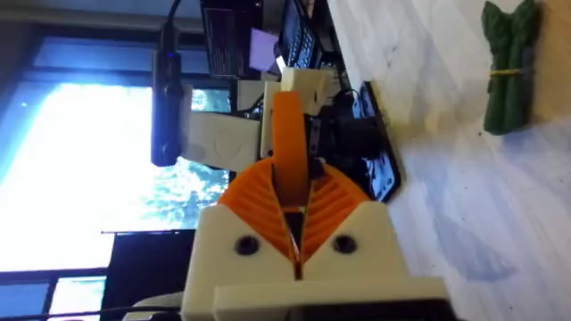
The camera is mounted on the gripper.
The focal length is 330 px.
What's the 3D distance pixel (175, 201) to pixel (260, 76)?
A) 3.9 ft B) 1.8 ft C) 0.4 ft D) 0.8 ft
A)
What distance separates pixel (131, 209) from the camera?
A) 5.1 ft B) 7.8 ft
B)
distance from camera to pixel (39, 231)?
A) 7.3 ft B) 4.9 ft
A)
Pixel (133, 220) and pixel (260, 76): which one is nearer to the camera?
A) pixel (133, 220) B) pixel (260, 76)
B)
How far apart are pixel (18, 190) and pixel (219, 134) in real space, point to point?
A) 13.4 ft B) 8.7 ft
B)
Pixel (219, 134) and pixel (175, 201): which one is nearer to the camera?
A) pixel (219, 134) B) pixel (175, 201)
A)
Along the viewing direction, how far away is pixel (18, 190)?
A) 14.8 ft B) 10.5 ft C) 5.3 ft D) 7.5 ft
D)
